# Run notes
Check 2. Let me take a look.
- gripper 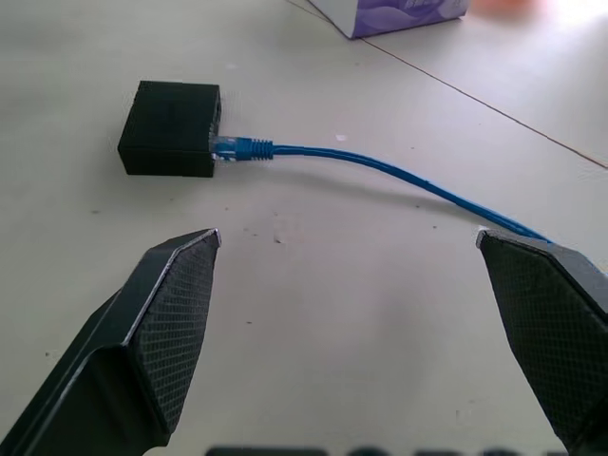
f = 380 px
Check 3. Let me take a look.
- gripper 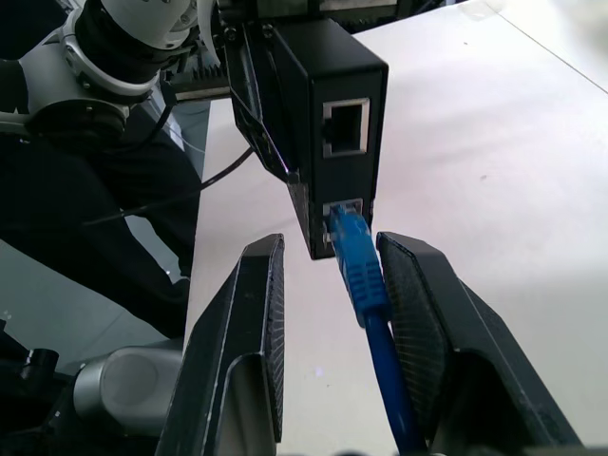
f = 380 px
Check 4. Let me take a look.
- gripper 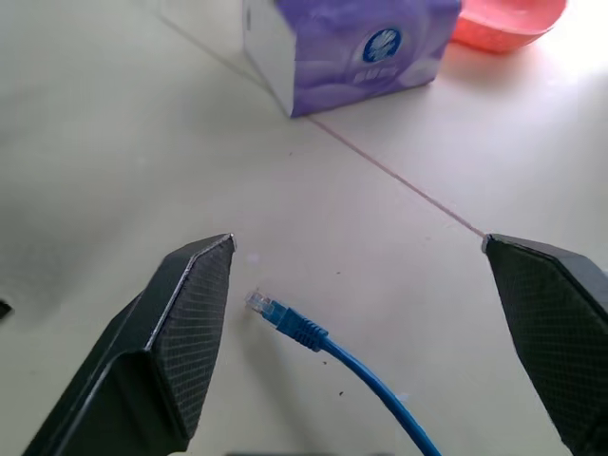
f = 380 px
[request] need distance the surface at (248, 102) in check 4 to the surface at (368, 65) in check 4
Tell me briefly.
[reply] Somewhere around 8.2 cm.
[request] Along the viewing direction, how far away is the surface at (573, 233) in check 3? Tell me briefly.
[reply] Depth: 25.4 cm.
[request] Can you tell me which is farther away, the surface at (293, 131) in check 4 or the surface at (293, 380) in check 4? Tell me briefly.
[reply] It's the surface at (293, 131) in check 4.
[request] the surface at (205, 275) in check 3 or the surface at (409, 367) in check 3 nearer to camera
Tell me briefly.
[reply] The surface at (409, 367) in check 3 sits closer.
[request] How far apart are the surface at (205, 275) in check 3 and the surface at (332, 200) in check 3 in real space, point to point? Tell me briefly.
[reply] Close to 18.5 cm.
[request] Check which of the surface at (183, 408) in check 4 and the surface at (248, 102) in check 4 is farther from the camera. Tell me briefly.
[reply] The surface at (248, 102) in check 4, by depth.
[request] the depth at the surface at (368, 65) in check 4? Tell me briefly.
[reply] It's 24.2 cm away.
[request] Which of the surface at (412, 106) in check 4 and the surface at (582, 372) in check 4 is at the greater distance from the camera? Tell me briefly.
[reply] It's the surface at (412, 106) in check 4.
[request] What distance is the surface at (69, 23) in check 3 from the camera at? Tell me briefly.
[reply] Approximately 22.6 cm.
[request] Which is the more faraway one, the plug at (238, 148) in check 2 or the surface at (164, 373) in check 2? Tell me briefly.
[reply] The plug at (238, 148) in check 2, by depth.
